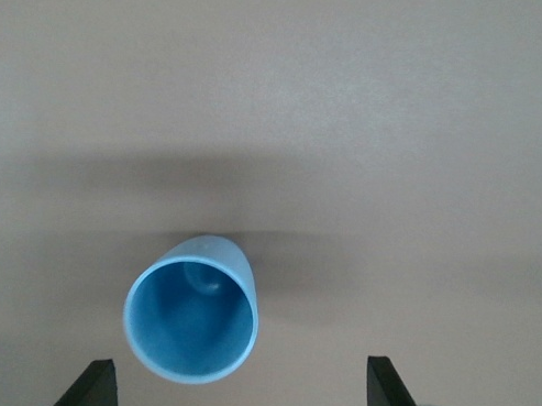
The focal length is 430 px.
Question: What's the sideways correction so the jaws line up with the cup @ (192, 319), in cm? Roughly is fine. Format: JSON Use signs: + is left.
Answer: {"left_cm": 4}

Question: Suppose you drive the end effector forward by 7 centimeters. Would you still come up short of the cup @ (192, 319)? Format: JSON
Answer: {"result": true}

